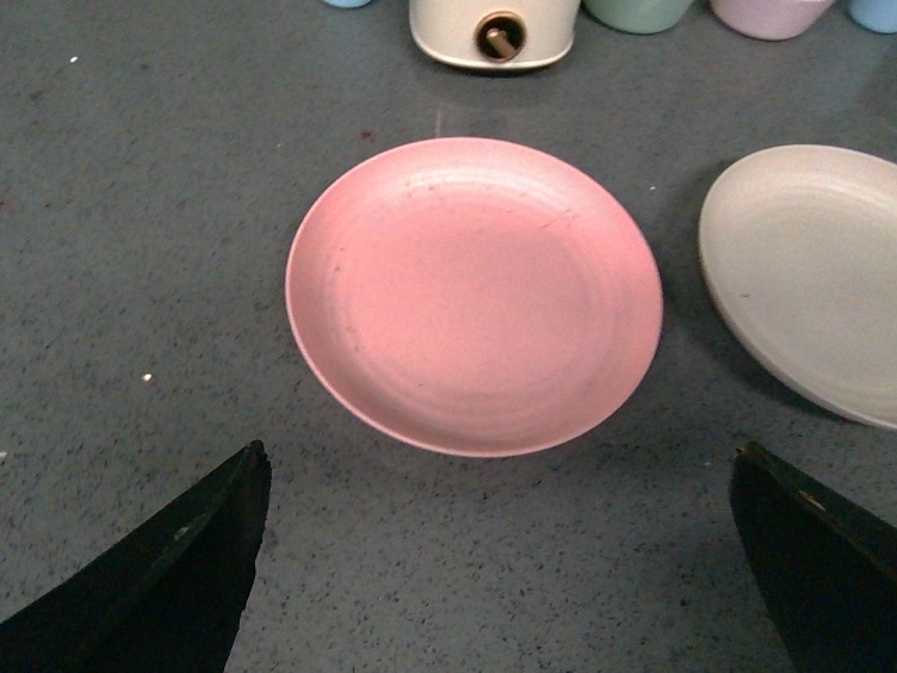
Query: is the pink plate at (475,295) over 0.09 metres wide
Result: yep
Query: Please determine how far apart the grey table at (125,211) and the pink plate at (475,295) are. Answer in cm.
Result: 24.3 centimetres
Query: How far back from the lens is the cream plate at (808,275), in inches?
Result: 14.7 inches
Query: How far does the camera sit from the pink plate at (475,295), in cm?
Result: 35.7 centimetres
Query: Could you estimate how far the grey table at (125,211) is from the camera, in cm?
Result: 37.4 centimetres
